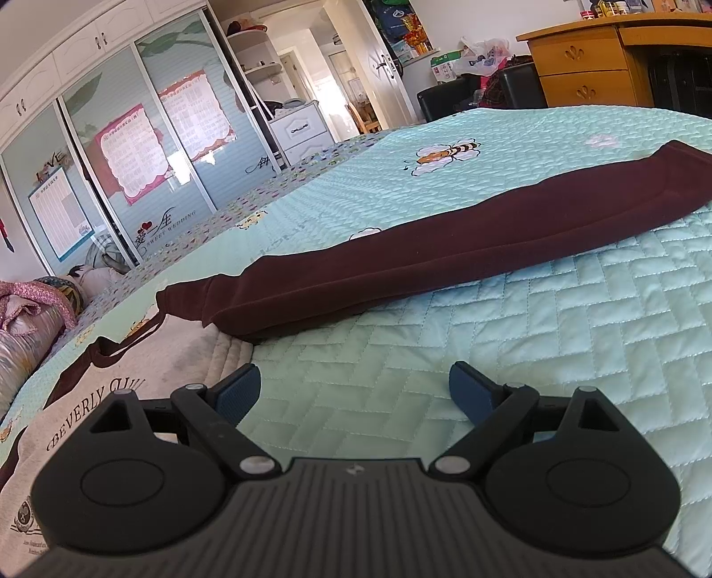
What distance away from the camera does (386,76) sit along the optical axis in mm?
2259

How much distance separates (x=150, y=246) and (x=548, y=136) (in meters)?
2.436

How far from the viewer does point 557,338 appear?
0.409ft

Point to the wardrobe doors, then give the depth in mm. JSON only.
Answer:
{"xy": [134, 147], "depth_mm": 1781}

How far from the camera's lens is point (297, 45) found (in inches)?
101.81

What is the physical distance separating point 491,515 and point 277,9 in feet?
11.248

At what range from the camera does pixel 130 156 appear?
70.46 inches

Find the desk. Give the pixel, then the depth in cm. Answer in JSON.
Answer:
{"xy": [583, 67], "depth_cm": 74.1}

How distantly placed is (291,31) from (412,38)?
1.323 m

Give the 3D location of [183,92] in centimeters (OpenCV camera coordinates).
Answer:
(-122.2, -138.9, 179.8)

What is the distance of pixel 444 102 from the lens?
4.953 ft

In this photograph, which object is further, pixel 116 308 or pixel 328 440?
pixel 116 308

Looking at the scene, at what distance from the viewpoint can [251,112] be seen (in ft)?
6.711

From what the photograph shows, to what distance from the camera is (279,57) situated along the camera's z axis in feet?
8.303

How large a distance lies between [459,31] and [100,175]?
263.7 cm

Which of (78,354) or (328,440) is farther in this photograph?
(78,354)

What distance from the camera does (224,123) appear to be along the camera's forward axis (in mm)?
1999

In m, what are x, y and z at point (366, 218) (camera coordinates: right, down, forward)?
(0.010, -0.081, 0.374)

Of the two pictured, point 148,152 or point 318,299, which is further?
point 148,152
